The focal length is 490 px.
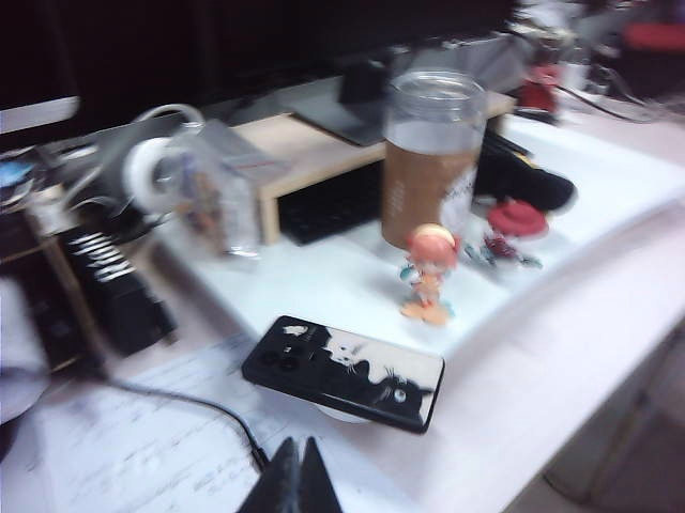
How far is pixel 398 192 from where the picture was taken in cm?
55.2

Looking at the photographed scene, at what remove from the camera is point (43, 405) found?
477 millimetres

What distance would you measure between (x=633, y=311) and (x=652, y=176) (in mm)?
336

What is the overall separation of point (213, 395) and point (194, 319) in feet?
0.41

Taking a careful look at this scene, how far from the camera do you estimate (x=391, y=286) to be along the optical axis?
542 mm

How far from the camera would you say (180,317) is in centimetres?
58.4

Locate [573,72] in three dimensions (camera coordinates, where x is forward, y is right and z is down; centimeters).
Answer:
(129.5, 59.4, -48.4)

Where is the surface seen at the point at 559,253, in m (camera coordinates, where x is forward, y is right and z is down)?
(0.621, 0.268, -0.001)

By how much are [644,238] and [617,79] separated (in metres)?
0.76

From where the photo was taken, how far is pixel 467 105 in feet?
1.61

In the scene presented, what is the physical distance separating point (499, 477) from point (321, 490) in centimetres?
38.7

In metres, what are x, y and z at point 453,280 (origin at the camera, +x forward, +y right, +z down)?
(0.562, 0.121, 0.030)

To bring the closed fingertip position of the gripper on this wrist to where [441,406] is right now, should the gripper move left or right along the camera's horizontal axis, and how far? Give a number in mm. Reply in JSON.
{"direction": "right", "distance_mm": 99}

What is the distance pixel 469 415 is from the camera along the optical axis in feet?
1.53

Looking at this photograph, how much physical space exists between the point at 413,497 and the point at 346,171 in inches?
15.62

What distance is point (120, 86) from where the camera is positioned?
18.20 inches

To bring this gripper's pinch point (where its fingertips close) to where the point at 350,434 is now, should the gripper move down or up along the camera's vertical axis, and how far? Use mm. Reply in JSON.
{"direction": "down", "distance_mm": 128}

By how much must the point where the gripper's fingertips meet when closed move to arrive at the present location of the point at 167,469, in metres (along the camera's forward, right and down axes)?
(0.323, -0.146, 0.147)

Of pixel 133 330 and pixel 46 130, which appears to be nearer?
pixel 46 130

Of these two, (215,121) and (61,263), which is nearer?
(61,263)

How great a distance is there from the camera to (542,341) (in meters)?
0.55

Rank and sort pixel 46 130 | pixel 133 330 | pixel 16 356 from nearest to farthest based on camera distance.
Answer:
pixel 16 356 < pixel 46 130 < pixel 133 330

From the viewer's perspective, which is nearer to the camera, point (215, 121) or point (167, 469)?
point (167, 469)

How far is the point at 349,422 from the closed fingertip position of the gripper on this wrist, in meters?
0.38

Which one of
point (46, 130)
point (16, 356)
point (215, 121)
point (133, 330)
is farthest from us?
point (215, 121)

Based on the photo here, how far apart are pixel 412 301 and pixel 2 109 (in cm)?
41.1

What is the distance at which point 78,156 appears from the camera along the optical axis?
830 millimetres
